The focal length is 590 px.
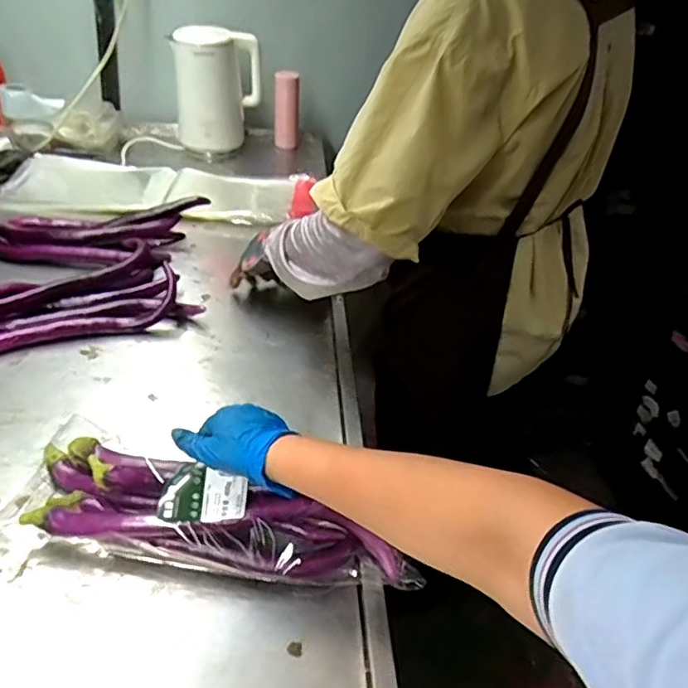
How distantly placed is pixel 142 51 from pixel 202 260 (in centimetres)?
65.5

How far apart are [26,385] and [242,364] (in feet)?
0.896

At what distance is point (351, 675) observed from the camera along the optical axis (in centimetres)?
50.9

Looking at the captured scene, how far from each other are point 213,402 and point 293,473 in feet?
1.027

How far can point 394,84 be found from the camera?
0.604 m

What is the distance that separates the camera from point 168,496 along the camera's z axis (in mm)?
553

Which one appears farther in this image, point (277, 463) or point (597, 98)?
point (597, 98)

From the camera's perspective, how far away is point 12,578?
1.810 feet

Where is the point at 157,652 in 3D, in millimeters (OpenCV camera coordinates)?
(-158, 262, 505)

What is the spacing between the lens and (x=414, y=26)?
602 mm

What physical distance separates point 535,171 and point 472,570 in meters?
0.511

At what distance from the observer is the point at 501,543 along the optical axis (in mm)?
355

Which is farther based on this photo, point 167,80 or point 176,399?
point 167,80

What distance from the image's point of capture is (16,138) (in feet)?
4.152

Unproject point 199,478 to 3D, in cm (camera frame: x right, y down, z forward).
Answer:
(-13.9, 12.9, 57.0)

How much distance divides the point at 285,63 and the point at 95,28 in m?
0.451

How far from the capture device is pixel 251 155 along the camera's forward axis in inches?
60.27

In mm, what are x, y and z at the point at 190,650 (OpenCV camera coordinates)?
(-132, 262, 508)

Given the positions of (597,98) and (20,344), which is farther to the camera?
(20,344)

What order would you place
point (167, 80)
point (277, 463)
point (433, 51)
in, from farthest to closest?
point (167, 80), point (433, 51), point (277, 463)

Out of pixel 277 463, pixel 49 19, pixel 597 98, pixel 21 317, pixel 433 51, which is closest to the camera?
pixel 277 463

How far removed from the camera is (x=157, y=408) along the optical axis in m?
0.743
